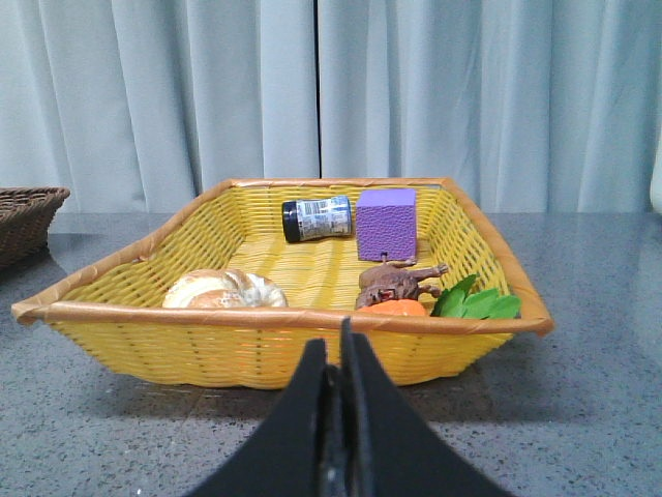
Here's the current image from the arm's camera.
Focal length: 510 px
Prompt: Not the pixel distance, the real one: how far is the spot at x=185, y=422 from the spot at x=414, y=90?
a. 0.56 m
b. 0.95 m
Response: a

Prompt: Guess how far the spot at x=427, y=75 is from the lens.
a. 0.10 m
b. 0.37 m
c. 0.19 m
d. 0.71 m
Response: d

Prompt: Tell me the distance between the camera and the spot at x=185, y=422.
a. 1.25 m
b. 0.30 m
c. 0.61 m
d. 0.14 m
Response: b

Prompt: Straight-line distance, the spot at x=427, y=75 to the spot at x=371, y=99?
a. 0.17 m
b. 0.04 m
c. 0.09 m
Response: c

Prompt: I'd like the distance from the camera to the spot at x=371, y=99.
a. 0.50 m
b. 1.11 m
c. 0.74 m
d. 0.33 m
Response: c

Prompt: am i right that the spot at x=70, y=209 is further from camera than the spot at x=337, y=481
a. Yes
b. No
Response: a

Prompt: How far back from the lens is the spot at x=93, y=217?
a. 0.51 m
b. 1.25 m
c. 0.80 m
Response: c

